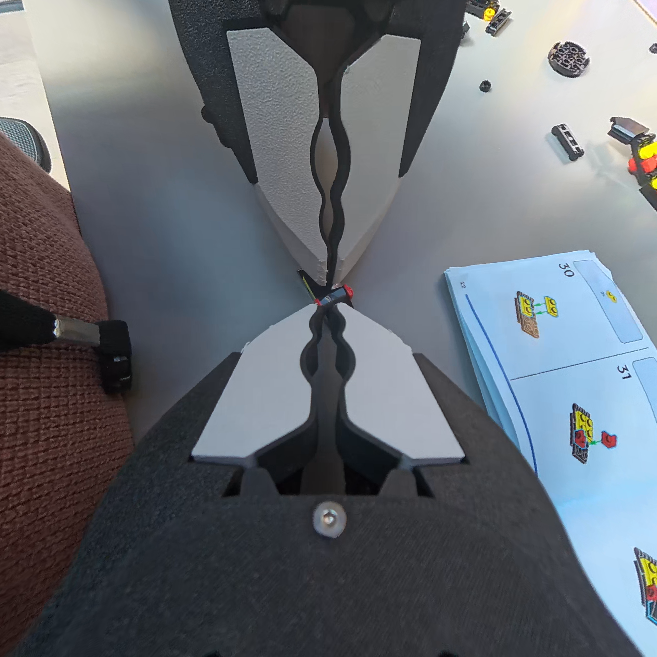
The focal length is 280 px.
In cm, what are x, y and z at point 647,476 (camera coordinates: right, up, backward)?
(16.5, -7.7, -14.2)

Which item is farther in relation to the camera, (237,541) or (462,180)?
(462,180)

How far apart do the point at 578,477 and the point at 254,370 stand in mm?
166

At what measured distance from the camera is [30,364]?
91 mm

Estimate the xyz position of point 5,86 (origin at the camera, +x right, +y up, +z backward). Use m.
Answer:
(-1.207, 0.905, -1.030)

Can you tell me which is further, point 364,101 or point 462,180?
point 462,180

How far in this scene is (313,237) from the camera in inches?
4.68

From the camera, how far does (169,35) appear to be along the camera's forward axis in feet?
0.649

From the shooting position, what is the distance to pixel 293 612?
40 millimetres

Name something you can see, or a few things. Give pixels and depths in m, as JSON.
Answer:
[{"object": "brown knitted sleeve", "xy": [42, 355], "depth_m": 0.095}]

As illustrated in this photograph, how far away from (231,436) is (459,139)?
23.7 centimetres

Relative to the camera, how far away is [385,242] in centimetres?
17.2

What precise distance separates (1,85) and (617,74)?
180.6 cm

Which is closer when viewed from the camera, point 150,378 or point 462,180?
point 150,378

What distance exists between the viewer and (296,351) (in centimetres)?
9.5

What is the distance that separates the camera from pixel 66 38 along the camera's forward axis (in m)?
0.190

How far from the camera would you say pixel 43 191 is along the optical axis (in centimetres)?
13.4

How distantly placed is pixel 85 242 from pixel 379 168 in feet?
0.547
